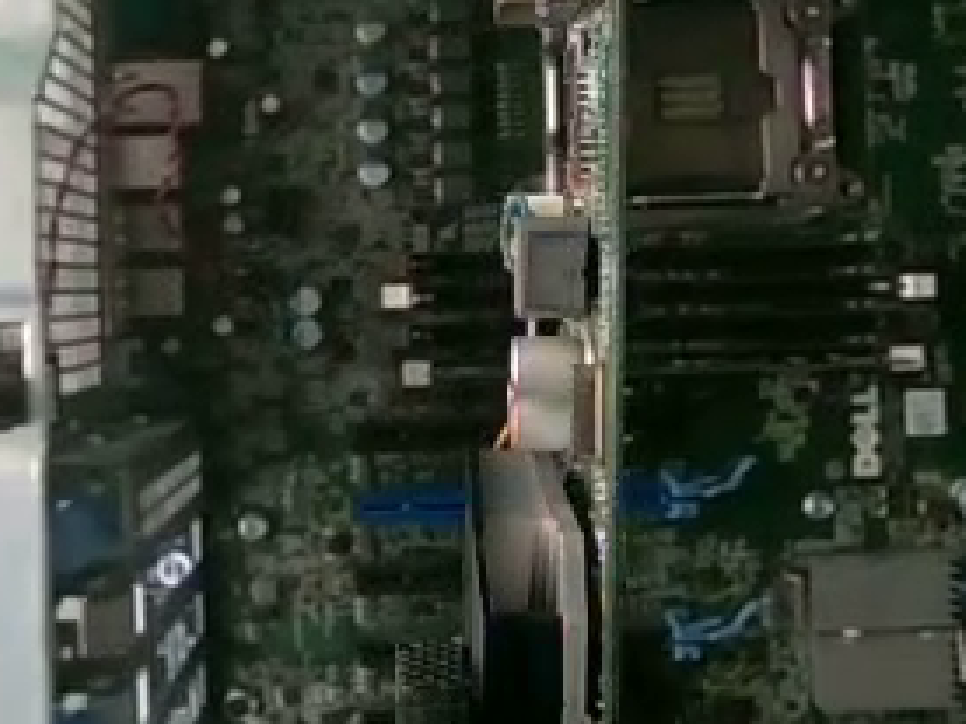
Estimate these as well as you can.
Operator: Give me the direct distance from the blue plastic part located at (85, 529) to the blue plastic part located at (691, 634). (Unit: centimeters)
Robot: approx. 18.5cm
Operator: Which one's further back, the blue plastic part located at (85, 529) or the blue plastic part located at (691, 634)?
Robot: the blue plastic part located at (691, 634)
